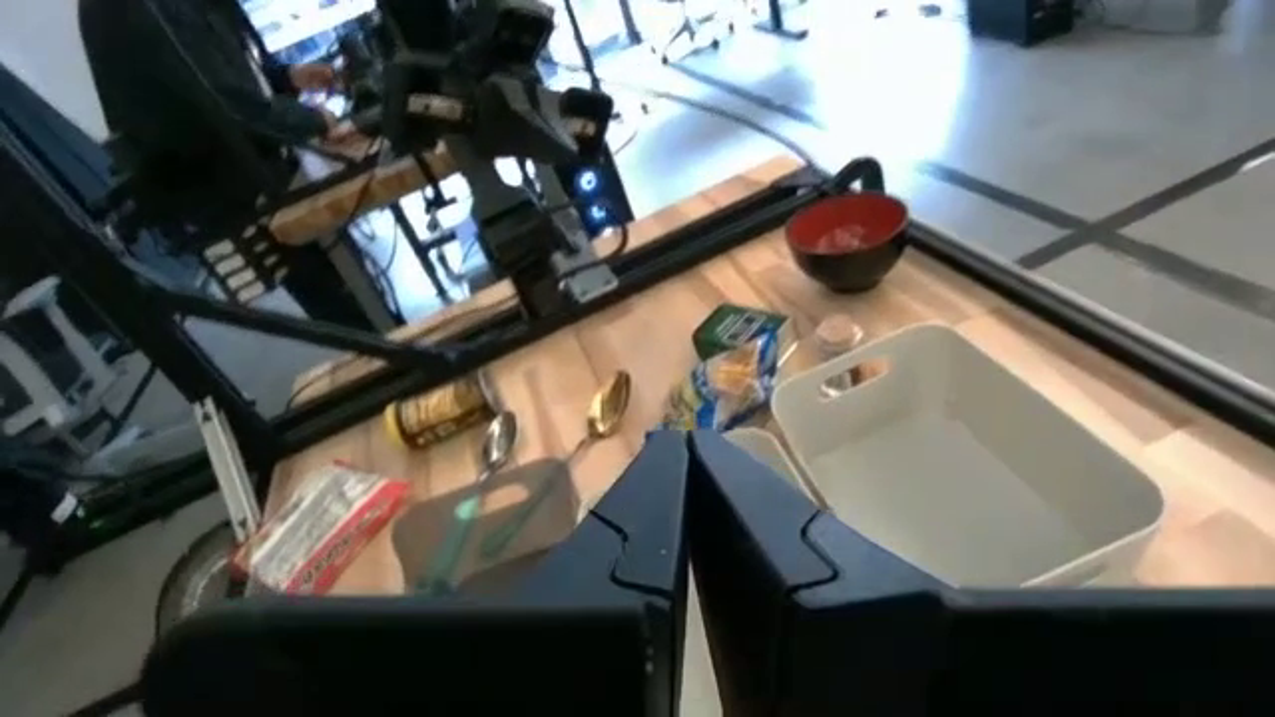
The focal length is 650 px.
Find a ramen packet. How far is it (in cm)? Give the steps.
Pixel: (720, 395)
Endpoints: (665, 418), (775, 367)
Size in the image = sqrt((775 - 665)^2 + (418 - 367)^2) = 121 px
Physical size: about 9.6 cm
Depth = focal length * physical size / size in the image = 650 * 9.6 / 121 = 51.6 cm
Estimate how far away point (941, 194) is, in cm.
234.9
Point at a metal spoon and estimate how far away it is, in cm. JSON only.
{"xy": [503, 429], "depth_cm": 62.3}
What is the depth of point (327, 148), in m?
1.695
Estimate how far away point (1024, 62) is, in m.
2.968
